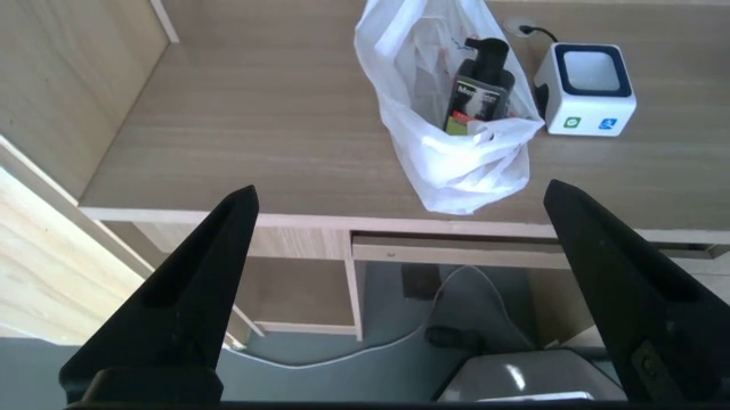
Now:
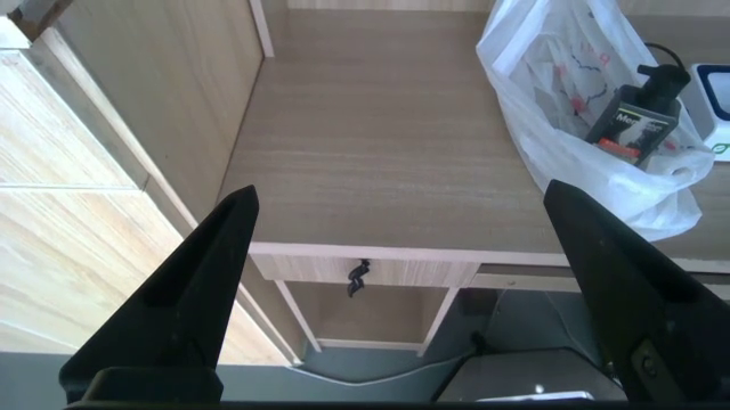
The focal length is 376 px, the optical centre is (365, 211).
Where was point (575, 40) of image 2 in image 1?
[453, 23]
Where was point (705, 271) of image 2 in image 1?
[548, 236]
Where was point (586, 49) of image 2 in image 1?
[463, 31]
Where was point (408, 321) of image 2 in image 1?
[345, 305]
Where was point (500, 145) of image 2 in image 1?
[373, 121]
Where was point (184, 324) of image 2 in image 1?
on the gripper
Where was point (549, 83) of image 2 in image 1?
[432, 64]
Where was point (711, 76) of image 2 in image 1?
[567, 55]
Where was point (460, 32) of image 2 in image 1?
hidden
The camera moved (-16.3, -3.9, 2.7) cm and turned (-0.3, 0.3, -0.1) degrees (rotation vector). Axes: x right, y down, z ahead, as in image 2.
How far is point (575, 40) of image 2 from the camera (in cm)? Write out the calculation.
Same point in image 1: (453, 23)
Lens distortion: small
Without the rotation = (453, 23) rotated by (0.3, -0.3, 0.1) degrees = (451, 21)
Disparity in x = 451 - 575 = -124 px
Pixels from centre = 451 - 365 = 86 px
Depth = (focal length · move right - pixels from centre · move ahead) / disparity = (376 · (-16.3) - 86 · 2.7) / (-124) = (-6128.8 - 232.2) / (-124) = -6361 / (-124) = 51.3 cm
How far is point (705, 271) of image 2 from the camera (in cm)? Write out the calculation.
Same point in image 1: (548, 236)
Lens distortion: small
Without the rotation = (548, 236) rotated by (0.3, -0.3, 0.1) degrees = (545, 234)
Disparity in x = 545 - 705 = -160 px
Pixels from centre = 545 - 365 = 180 px
Depth = (focal length · move right - pixels from centre · move ahead) / disparity = (376 · (-16.3) - 180 · 2.7) / (-160) = (-6128.8 - 486) / (-160) = -6614.8 / (-160) = 41.3 cm
